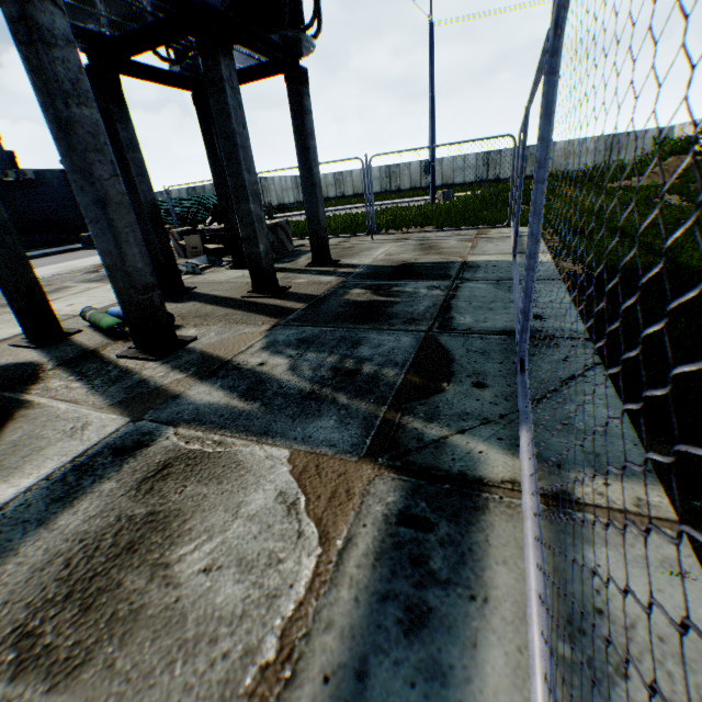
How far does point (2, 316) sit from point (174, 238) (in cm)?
551

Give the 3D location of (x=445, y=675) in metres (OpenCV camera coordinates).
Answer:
(0.31, 1.05, 1.14)

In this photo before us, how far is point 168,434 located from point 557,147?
1755 inches

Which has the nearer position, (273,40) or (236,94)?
(236,94)

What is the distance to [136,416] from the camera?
9.14 feet

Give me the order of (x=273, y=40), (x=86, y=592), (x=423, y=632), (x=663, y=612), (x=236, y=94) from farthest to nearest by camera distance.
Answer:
(x=273, y=40), (x=236, y=94), (x=86, y=592), (x=423, y=632), (x=663, y=612)

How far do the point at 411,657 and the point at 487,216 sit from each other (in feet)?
37.9

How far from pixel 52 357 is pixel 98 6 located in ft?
14.2

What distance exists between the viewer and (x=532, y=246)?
88.3 inches

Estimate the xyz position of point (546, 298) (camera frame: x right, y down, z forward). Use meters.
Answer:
(2.35, -0.63, 4.22)

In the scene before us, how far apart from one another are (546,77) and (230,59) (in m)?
4.47

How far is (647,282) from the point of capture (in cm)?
450

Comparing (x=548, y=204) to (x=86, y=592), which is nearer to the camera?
(x=86, y=592)

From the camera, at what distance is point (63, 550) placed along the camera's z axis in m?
1.72

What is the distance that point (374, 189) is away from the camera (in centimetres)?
4331

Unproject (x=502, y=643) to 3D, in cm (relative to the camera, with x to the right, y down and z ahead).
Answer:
(52, 100, 120)

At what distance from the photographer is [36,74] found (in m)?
2.91

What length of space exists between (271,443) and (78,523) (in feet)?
3.51

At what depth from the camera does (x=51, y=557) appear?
169cm

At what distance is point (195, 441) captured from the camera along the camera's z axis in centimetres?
241

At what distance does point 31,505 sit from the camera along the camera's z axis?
2025 millimetres

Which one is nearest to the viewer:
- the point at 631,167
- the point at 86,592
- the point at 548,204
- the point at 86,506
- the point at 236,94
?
the point at 86,592

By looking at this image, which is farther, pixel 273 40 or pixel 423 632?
pixel 273 40
